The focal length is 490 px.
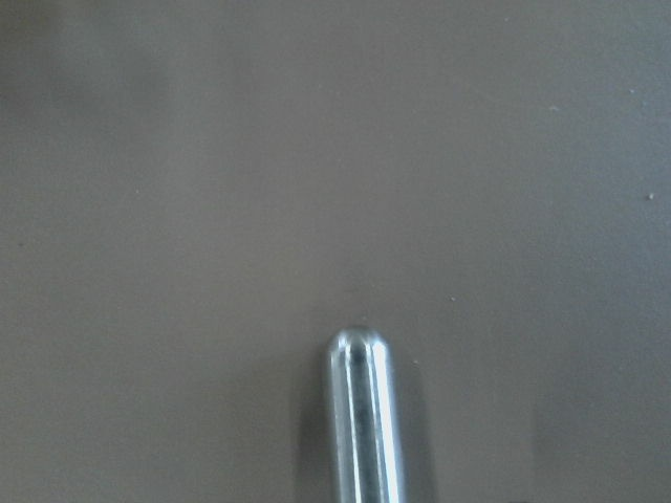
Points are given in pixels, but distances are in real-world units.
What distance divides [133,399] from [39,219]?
0.081 meters

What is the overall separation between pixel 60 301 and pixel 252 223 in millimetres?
79

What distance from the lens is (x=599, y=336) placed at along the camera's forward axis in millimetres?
180

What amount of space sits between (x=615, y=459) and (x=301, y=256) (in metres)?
0.135

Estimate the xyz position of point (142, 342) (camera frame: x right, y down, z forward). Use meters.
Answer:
(-0.073, 0.033, 0.184)

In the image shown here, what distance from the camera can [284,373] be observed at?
181 mm

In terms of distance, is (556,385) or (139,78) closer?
(556,385)

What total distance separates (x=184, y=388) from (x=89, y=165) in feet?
0.318

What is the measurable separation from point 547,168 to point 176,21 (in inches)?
6.43

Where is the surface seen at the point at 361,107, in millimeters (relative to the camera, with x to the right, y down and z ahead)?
(10, -59, 196)

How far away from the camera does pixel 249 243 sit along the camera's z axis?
18.9 centimetres

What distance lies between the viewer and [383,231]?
0.188 meters

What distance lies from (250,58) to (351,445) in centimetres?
15.7

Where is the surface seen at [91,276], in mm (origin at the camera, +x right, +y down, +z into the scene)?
(-95, 8, 189)

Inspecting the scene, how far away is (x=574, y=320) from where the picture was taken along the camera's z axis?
0.181 metres

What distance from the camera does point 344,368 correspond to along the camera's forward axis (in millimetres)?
173

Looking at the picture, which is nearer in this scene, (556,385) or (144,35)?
(556,385)

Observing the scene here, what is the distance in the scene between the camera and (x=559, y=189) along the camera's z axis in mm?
189

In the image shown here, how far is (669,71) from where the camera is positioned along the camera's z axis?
0.195 m

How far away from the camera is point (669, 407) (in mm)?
175
